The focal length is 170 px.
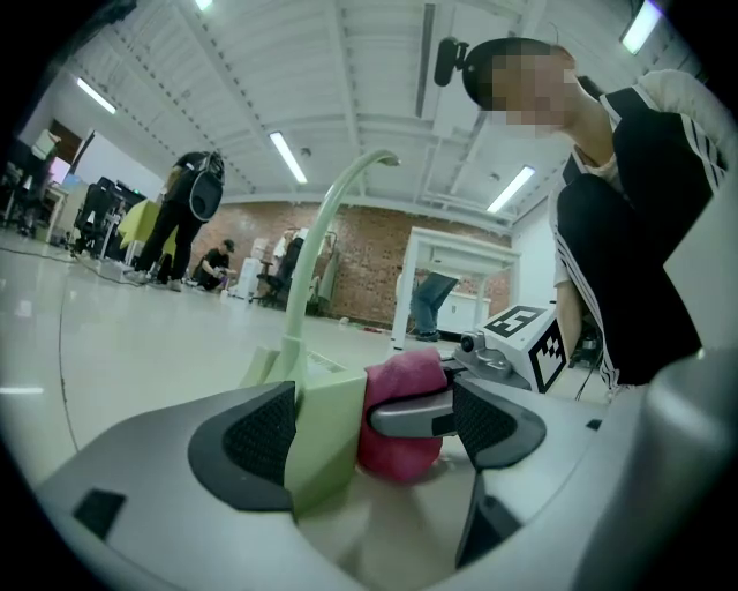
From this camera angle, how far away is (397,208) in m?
3.51

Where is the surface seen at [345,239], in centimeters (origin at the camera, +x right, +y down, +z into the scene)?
(-61.9, -117.8, 347.4)

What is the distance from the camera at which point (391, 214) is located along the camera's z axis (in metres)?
3.53

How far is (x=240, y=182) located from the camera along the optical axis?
133.90 inches

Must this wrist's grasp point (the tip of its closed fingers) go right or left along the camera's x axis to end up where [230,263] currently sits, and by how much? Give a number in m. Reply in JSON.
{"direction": "left", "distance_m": 3.556}

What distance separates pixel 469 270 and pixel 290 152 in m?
3.24

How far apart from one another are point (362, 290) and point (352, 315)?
1.716 ft

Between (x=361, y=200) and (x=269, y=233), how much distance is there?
89.02 inches

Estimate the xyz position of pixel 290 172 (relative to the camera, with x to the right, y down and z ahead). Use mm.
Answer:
(-1929, -2806, 3228)

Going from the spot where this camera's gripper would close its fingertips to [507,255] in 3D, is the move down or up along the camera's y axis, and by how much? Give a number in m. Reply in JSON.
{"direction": "up", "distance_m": 0.335}

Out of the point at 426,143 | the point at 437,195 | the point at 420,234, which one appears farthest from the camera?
the point at 437,195

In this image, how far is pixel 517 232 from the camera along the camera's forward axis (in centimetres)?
313.8

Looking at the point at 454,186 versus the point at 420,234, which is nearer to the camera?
the point at 420,234

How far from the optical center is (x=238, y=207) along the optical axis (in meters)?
3.76

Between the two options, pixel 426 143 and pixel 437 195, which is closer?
pixel 426 143

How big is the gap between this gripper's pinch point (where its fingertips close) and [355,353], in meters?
0.66

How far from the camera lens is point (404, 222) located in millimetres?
3494

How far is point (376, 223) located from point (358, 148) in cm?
149.4

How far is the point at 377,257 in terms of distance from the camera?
3.40 m

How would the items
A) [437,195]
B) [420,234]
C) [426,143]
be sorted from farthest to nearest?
[437,195]
[426,143]
[420,234]

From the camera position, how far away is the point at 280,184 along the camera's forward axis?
3.65 metres

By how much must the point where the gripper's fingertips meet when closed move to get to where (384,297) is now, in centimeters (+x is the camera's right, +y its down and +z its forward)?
(16.7, -3.9, 317.7)

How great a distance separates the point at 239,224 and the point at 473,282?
5.74 m

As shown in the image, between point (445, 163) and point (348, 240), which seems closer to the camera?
point (445, 163)

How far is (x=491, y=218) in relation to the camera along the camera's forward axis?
3368 millimetres

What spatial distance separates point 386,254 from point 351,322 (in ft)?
4.92

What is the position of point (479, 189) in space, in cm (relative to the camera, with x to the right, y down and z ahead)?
(204.4, -210.6, 283.1)
